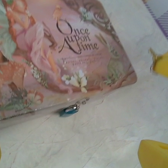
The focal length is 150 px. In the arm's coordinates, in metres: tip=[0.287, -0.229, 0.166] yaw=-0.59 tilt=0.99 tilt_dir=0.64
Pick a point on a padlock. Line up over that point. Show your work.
Padlock: at (69, 110)
Spot straight below the gripper: (22, 157)
Error right in the image ≈ 0.051 m
Error up in the image ≈ 0.063 m
Image right, in the arm's axes = (cos(yaw), sin(yaw)) = (cos(-0.59), sin(-0.59)) = (0.831, -0.556)
Image up, in the arm's axes = (-sin(yaw), cos(yaw)) = (0.556, 0.831)
Move = error right · image right + error up · image up = 0.051 · (0.831, -0.556) + 0.063 · (0.556, 0.831) = (0.077, 0.024) m
New position = tip + move = (0.287, -0.229) + (0.077, 0.024) = (0.364, -0.205) m
Distance to move = √(0.077² + 0.024²) = 0.081 m
Lined up before moving (within 0.02 m)? 0.081 ≥ 0.02, so no
